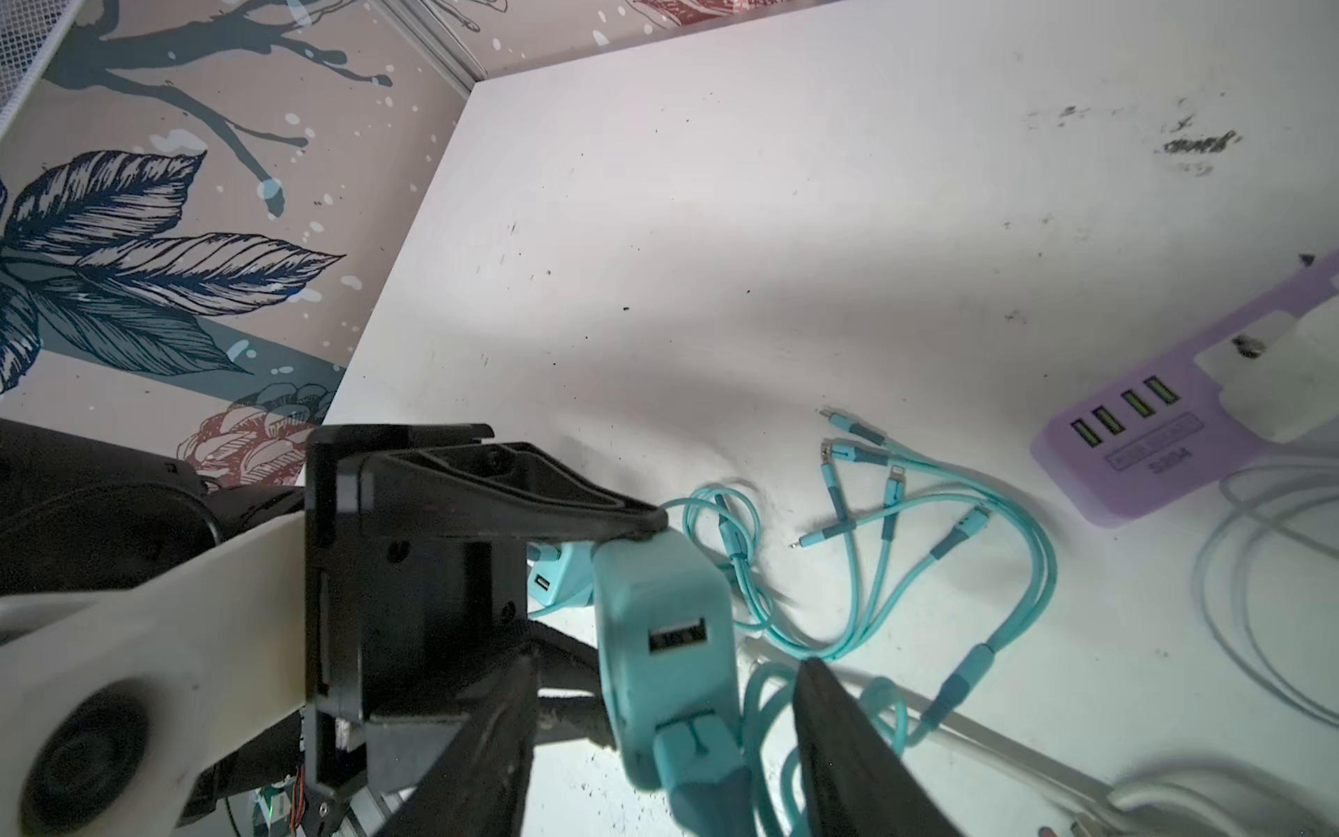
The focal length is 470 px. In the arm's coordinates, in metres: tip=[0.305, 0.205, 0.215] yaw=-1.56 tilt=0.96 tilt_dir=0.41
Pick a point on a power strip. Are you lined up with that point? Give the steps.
Power strip: pixel (1151, 440)
Spot straight below the gripper: (662, 679)
Offset right in the picture ≈ 0.142 m
Offset up in the picture ≈ 0.073 m
Picture right, in the arm's axes = (cos(yaw), sin(yaw)) = (cos(-1.56), sin(-1.56)) = (0.011, -1.000)
Picture up, in the arm's axes = (-sin(yaw), cos(yaw)) = (1.000, 0.011)
Move = offset right · picture right + offset up · picture up = 0.142 · (0.011, -1.000) + 0.073 · (1.000, 0.011) = (0.075, -0.141) m
Target = tip + move = (0.305, 0.205) + (0.075, -0.141) = (0.380, 0.064) m
Distance to move = √(0.075² + (-0.141)²) = 0.160 m
Lined up (within 0.02 m)? 0.160 ≥ 0.02, so no
